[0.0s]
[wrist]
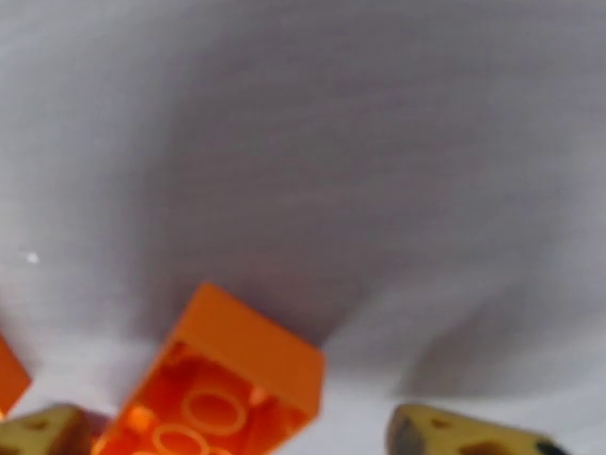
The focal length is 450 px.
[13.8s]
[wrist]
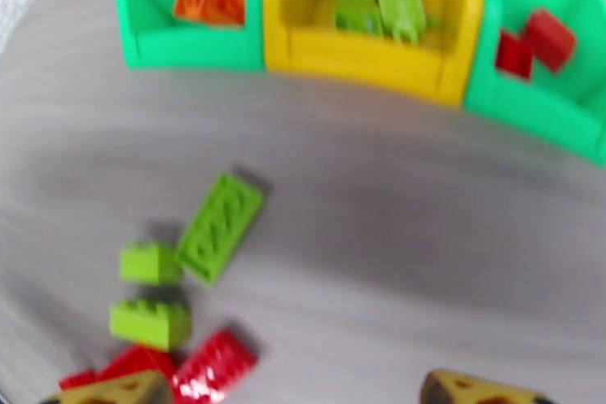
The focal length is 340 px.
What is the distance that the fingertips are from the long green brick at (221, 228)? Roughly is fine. about 0.14 metres
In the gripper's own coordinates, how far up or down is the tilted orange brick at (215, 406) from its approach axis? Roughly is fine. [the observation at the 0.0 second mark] up: 0.01 metres
